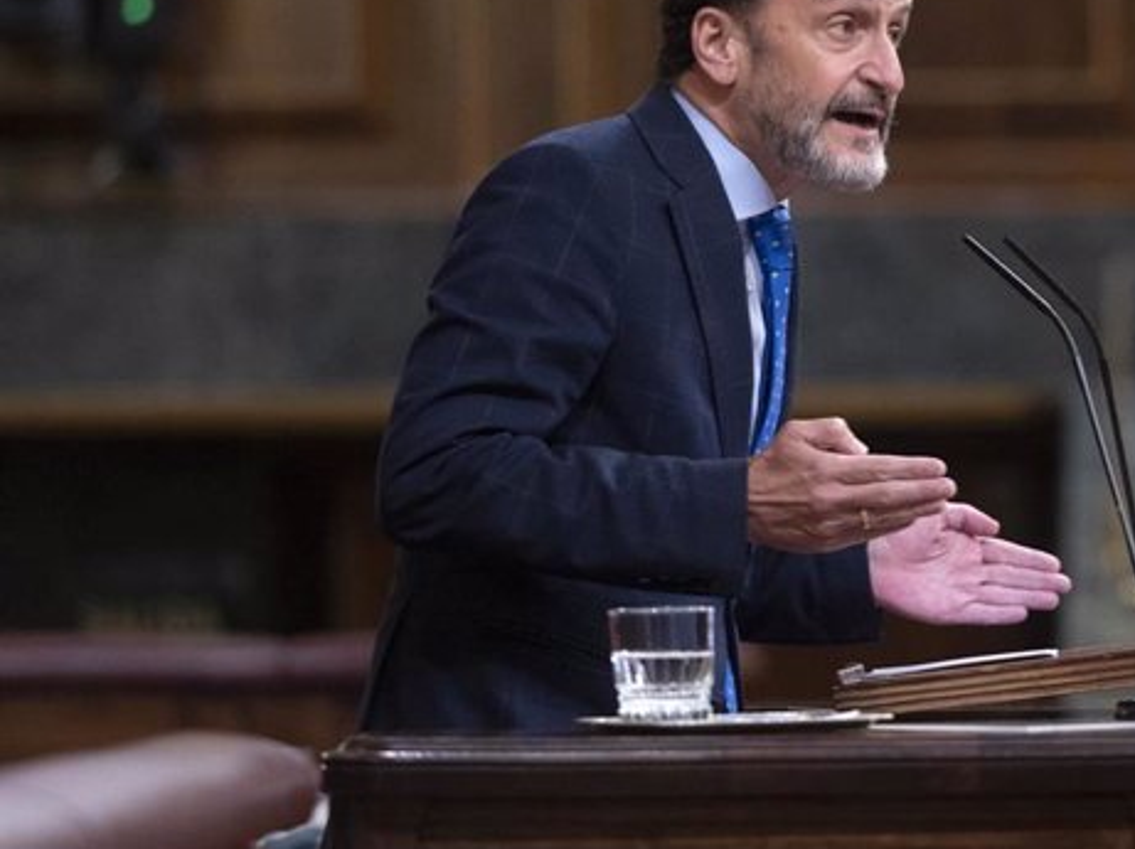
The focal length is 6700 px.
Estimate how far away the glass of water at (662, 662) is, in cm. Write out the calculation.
Endpoints: (661, 605), (661, 720)
Actual size ≈ 7.4 cm
Size in pixels = 720 − 605 = 115 px
Distance from the camera = focal length × actual size / size in pixels = 6700 × 7.4 / 115 = 431.1 cm
